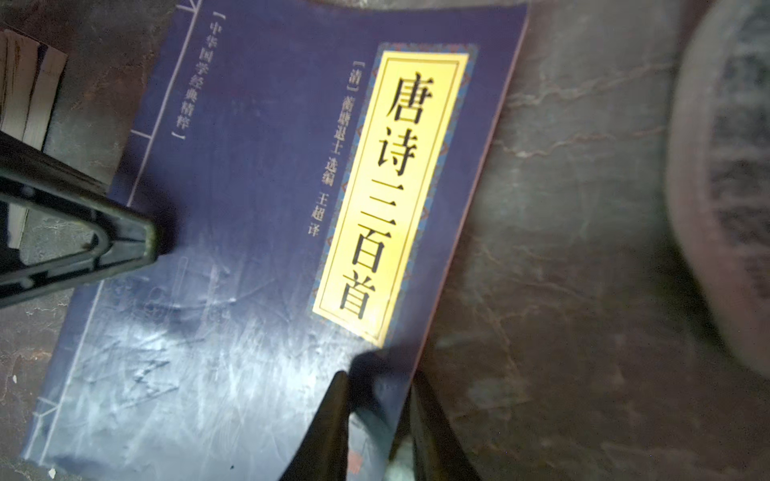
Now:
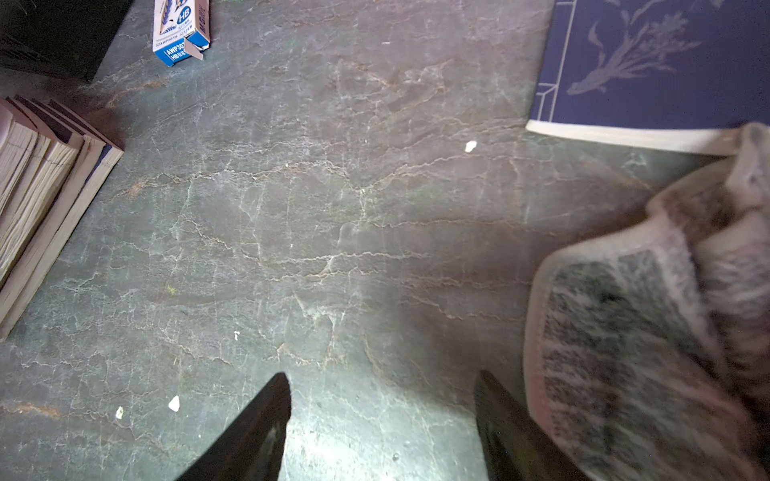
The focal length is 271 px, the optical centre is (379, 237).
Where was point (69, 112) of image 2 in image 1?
out of view
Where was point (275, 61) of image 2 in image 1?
out of view
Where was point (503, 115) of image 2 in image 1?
out of view
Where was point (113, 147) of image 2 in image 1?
[51, 48]
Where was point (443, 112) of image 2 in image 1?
out of view
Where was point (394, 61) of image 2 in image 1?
out of view
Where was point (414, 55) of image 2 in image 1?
out of view
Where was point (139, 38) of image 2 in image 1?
out of view
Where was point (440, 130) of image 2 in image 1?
out of view
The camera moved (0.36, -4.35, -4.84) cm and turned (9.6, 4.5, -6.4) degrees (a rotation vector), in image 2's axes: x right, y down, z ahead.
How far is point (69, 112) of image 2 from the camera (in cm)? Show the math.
In image 1: out of view, so can't triangulate
Depth by eye ≈ 27.6 cm
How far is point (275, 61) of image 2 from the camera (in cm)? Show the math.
In image 1: out of view, so can't triangulate
Depth by eye ≈ 21.9 cm
